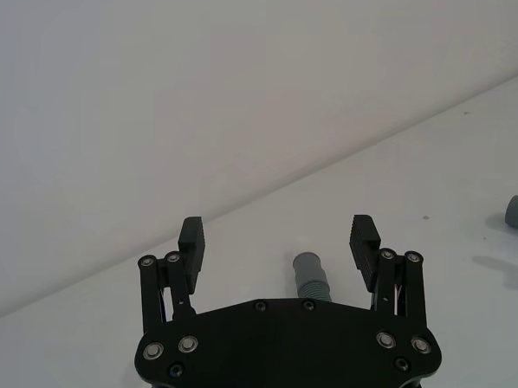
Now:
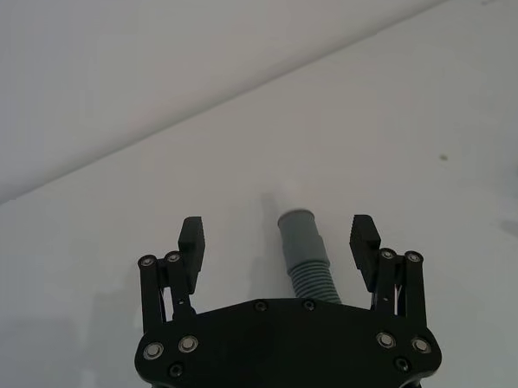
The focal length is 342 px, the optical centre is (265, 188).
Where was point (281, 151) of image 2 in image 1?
[298, 221]
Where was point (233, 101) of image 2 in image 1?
[265, 194]
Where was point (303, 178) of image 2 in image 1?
[313, 237]
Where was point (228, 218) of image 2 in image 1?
[257, 264]
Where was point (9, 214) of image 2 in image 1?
[110, 270]
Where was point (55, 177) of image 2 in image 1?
[141, 248]
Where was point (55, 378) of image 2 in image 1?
[133, 363]
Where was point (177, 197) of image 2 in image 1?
[222, 254]
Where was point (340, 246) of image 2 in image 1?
[339, 277]
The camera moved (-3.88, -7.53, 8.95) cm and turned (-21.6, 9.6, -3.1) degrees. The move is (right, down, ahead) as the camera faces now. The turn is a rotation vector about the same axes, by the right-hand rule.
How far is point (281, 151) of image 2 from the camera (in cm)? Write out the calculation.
Same point in image 1: (298, 221)
Lens distortion: small
With the camera's turn undone = (298, 221) rotated by (21.6, -9.6, 3.1) degrees = (242, 89)
Disparity in y = 89 − 151 = -62 px
Pixels from centre = 89 − 188 = -99 px
Depth = (focal length × move down − pixels from centre × move ahead) ÷ disparity = (342 × (-7.53) − (-99) × 8.95) ÷ (-62) = (-2575.26 − (-886.05)) ÷ (-62) = -1689.21 ÷ (-62) = 27.2 cm
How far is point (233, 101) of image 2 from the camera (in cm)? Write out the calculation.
Same point in image 1: (265, 194)
Lens distortion: small
With the camera's turn undone = (265, 194) rotated by (21.6, -9.6, 3.1) degrees = (208, 57)
Disparity in y = 57 − 101 = -44 px
Pixels from centre = 57 − 188 = -131 px
Depth = (focal length × move down − pixels from centre × move ahead) ÷ disparity = (342 × (-7.53) − (-131) × 8.95) ÷ (-44) = (-2575.26 − (-1172.45)) ÷ (-44) = -1402.81 ÷ (-44) = 31.9 cm
